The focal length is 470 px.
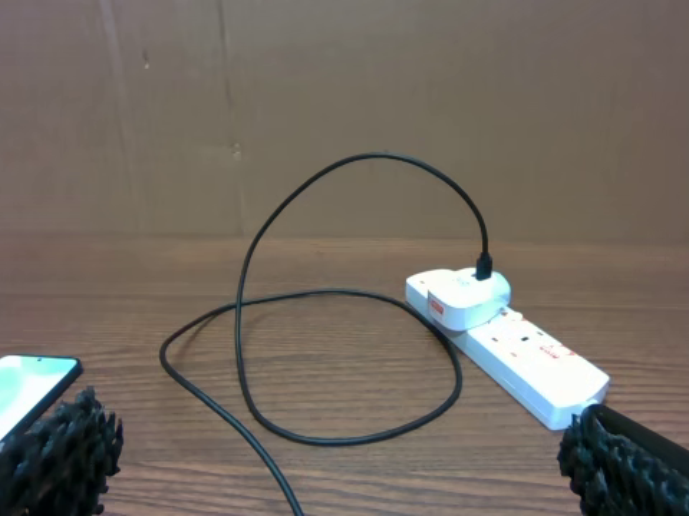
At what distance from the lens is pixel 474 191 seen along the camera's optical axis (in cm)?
59.2

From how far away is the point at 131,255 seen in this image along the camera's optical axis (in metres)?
0.596

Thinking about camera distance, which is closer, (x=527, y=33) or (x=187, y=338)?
(x=187, y=338)

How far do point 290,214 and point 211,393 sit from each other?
0.307 metres

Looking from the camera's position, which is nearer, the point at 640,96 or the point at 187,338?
the point at 187,338

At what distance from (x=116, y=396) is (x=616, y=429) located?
370 millimetres

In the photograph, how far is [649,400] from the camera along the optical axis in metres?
0.345

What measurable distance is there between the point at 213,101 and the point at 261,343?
317mm

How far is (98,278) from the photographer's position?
54.1 cm

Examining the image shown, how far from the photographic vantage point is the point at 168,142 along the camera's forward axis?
0.592 m

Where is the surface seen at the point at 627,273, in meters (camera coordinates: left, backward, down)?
(-0.324, -0.524, 0.017)

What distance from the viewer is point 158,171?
0.610m

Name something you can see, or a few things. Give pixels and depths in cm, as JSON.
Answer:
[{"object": "brown cardboard wall", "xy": [356, 116], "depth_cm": 56.3}, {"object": "strip", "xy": [514, 346], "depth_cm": 36.7}]

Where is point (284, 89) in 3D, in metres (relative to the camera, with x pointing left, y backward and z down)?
(0.071, -0.555, -0.201)

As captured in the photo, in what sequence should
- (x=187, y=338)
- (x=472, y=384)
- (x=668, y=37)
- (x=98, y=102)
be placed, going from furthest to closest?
(x=98, y=102) → (x=668, y=37) → (x=187, y=338) → (x=472, y=384)

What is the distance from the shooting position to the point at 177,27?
0.536m

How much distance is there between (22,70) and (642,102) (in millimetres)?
741

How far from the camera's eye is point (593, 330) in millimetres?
426
